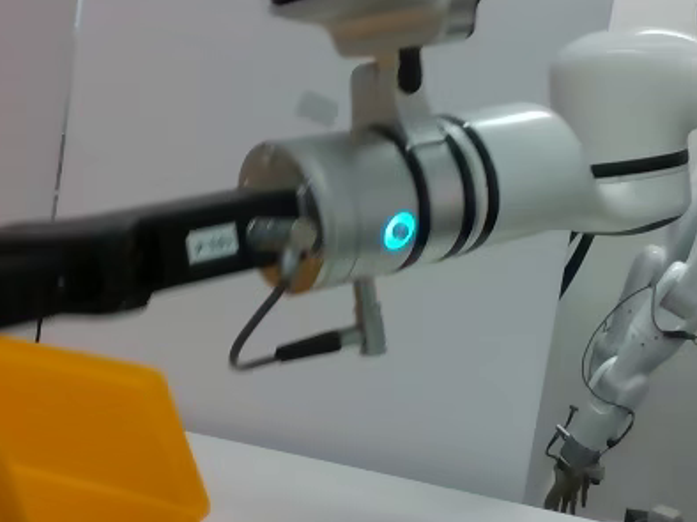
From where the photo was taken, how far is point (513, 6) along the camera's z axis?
2.581ft

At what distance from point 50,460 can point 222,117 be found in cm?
36.5

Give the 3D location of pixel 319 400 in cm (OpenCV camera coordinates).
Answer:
(-2.3, 10.9, 83.9)

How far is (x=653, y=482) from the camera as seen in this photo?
8.267 ft

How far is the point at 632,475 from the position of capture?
252.5 centimetres

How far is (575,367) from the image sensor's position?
2.596 metres

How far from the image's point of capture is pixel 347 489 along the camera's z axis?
0.757 metres

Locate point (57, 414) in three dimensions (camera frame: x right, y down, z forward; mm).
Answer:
(-140, 74, 523)

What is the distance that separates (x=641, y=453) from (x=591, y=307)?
35.9 centimetres

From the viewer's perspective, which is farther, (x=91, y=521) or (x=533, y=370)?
(x=533, y=370)

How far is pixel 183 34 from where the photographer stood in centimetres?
81.7

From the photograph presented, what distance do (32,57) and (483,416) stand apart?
433mm

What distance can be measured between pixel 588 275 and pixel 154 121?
1866 millimetres

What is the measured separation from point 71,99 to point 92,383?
37.2cm

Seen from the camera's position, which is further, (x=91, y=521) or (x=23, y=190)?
(x=23, y=190)

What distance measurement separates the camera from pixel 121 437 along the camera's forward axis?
516mm

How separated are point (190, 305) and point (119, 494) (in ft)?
1.107

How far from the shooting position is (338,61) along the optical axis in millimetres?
806

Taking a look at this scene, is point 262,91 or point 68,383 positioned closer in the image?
point 68,383

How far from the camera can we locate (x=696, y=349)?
2.482 m

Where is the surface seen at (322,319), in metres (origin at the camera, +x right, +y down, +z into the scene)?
(-0.020, 0.045, 0.831)
